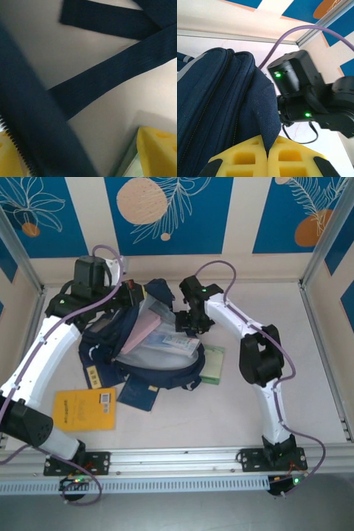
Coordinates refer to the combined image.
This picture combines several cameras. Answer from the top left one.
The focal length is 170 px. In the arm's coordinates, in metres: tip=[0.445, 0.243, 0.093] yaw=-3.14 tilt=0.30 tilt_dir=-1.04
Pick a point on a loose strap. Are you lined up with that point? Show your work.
Loose strap: at (140, 69)
Going straight down, the gripper lands at: (96, 97)
Offset right in the image ≈ 0.037 m
Offset up in the image ≈ 0.027 m
Image right, in the arm's axes = (cos(yaw), sin(yaw)) = (cos(-3.14), sin(-3.14)) = (-1.000, -0.002)
Image up, in the arm's axes = (-sin(yaw), cos(yaw)) = (0.002, -1.000)
Move = offset right × image right + offset up × image up = 0.037 × (-1.000, -0.002) + 0.027 × (0.002, -1.000) = (-0.037, -0.027) m
Goal = tip + move = (0.445, 0.243) + (-0.037, -0.027) = (0.408, 0.216) m
Length of the move = √((-0.037)² + (-0.027)²) = 0.046 m
Lined up (within 0.02 m)? 0.046 ≥ 0.02, so no
